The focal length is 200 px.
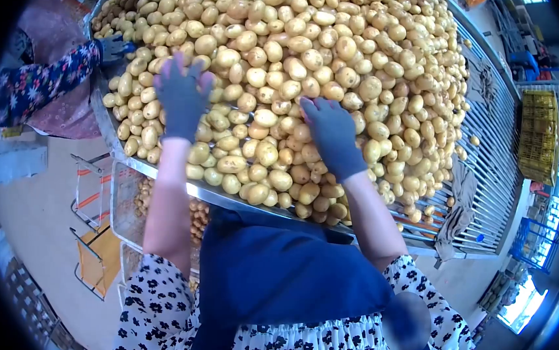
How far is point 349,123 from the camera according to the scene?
1.055ft

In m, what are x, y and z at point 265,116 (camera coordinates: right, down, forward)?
(-0.028, -0.111, 0.373)

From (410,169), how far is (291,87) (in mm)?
384

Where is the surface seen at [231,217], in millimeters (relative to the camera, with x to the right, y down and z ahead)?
(-96, 86, 391)

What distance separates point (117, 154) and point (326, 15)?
569 millimetres

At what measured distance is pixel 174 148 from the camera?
268 millimetres

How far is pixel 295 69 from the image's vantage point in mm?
326

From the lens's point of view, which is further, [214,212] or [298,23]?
[214,212]

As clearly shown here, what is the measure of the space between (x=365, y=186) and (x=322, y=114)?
137mm

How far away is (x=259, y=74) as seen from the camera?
1.166 ft

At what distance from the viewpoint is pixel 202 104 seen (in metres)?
0.31

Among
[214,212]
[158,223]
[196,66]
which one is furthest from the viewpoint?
[214,212]

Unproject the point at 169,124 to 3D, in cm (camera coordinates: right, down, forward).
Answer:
(-17.7, -7.9, 28.0)

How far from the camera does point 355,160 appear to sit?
1.023 feet

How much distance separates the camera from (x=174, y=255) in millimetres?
269

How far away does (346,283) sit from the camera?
18.0 centimetres

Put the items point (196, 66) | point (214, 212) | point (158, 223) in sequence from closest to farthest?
point (158, 223) < point (196, 66) < point (214, 212)

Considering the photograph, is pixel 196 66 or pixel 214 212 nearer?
pixel 196 66

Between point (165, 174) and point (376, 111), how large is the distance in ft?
1.26

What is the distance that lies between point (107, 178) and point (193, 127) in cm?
65.0

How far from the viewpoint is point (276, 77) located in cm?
35.3

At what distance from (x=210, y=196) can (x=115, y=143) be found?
0.29m
